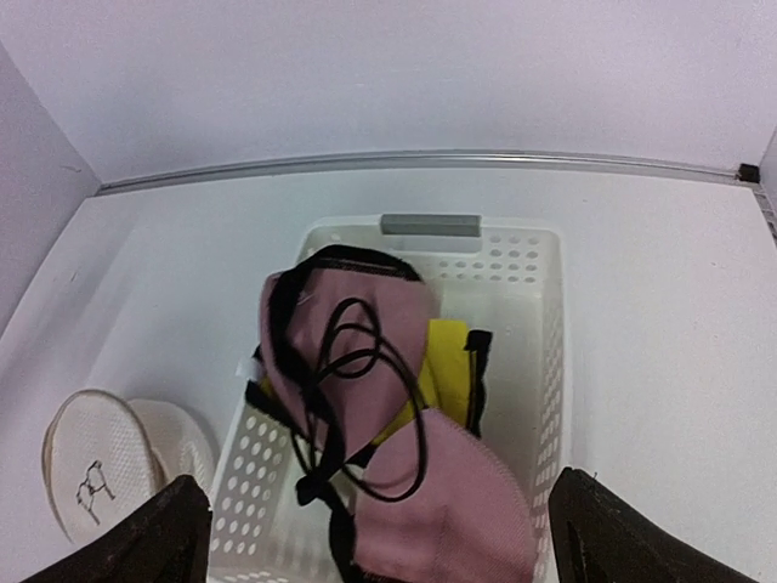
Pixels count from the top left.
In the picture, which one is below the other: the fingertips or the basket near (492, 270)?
the fingertips

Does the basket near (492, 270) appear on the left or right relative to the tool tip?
right

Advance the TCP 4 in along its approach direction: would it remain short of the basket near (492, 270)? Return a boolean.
true

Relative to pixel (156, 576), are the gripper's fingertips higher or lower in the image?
higher

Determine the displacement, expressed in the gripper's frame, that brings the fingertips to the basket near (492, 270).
right by 3.7 in, down by 1.7 in, forward by 9.8 in

